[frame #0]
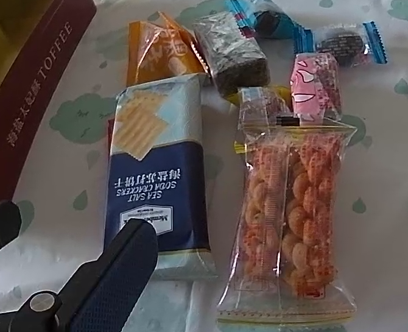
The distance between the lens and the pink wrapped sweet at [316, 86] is 19.6 cm.
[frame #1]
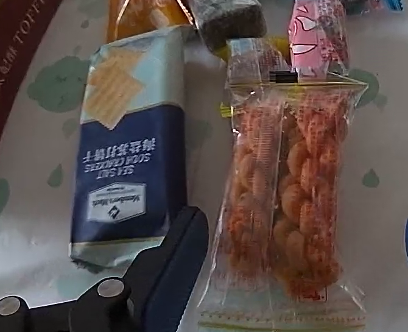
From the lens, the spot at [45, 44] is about 26.4 cm away.
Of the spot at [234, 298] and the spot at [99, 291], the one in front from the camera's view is the spot at [99, 291].
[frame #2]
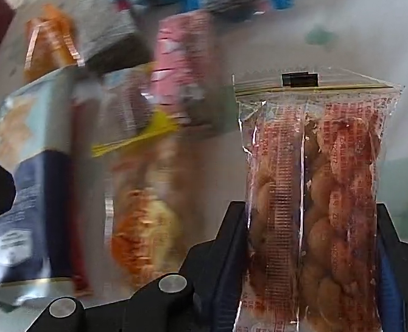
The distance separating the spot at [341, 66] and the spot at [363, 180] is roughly 8.2 cm.
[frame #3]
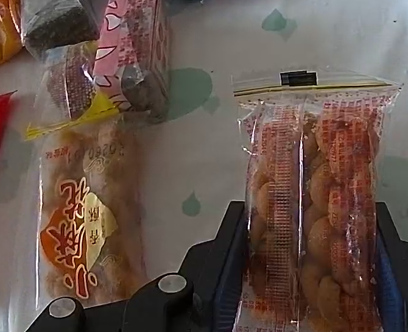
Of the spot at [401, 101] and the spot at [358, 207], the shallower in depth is the spot at [358, 207].
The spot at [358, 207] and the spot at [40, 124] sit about 12.2 cm from each other.
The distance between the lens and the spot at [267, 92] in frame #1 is 14.7 cm.
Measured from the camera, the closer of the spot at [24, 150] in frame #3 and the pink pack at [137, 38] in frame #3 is the pink pack at [137, 38] in frame #3.
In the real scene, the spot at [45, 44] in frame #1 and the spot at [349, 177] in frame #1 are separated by 23.8 cm, point to point.
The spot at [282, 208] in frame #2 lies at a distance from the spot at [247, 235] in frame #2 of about 1.3 cm.
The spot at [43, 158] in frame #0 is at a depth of 26.4 cm.
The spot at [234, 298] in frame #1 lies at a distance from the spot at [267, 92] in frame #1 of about 8.0 cm.
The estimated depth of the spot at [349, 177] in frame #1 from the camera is 16.0 cm.
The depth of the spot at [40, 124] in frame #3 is 14.4 cm.
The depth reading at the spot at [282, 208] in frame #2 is 10.7 cm.
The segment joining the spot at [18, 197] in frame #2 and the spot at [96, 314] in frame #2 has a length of 10.7 cm.
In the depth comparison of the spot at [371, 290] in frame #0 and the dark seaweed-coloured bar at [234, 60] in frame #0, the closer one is the spot at [371, 290] in frame #0.
